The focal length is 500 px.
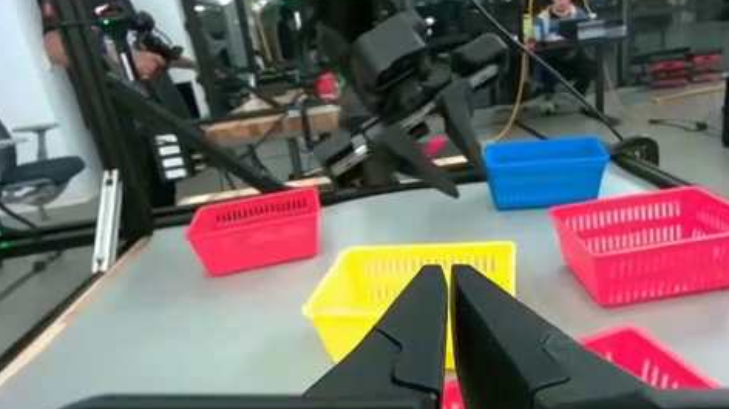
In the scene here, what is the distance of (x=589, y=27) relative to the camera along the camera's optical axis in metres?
3.372

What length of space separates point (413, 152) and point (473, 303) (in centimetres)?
32.2

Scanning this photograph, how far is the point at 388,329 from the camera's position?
7.5cm

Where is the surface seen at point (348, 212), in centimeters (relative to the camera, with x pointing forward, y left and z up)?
(71.2, 2.1, -1.1)

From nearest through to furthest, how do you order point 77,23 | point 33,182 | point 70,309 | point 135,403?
point 135,403 → point 70,309 → point 77,23 → point 33,182

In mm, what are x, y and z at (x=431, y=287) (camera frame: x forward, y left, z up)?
(90, -12, -15)

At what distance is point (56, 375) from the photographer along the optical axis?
449 mm

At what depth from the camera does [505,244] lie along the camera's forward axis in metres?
0.405

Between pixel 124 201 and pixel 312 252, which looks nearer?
pixel 312 252

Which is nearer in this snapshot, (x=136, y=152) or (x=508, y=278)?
(x=508, y=278)

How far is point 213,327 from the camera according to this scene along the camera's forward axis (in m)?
0.480

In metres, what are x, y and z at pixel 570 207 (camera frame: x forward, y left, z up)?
(0.470, -0.200, -0.003)

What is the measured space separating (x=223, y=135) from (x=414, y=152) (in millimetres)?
1394

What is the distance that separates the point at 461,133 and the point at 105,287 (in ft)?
1.512

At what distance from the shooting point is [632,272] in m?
0.376

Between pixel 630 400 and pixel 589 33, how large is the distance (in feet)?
12.704

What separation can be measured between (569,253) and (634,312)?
0.264ft

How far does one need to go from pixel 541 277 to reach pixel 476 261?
7.9 centimetres

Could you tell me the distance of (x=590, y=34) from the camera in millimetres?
3371

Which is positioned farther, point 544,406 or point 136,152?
point 136,152

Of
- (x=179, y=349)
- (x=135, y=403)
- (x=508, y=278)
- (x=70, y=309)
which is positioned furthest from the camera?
(x=70, y=309)

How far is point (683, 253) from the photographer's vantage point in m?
0.369

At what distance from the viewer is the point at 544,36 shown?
3446 millimetres
